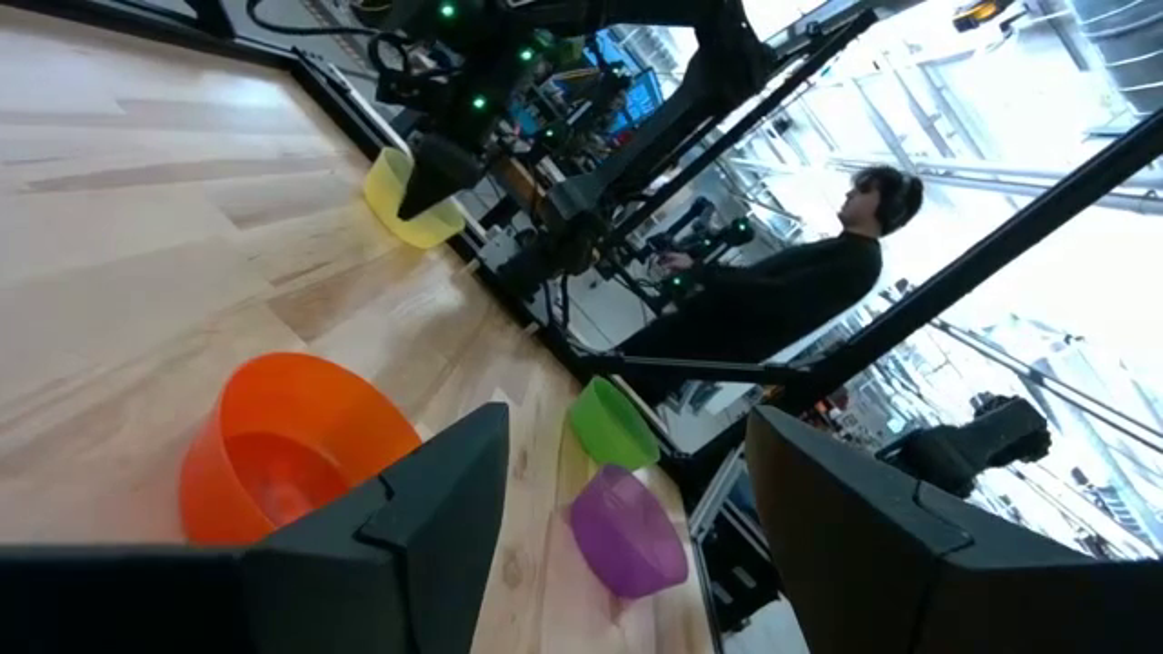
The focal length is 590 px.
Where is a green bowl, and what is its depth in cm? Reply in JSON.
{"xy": [611, 429], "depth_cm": 63.9}
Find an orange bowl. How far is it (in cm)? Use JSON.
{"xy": [304, 433], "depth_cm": 31.3}
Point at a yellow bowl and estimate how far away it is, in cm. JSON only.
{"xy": [438, 224], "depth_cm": 63.1}
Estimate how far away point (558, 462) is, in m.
0.563
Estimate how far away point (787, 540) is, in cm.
8.9
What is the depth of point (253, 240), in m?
0.402
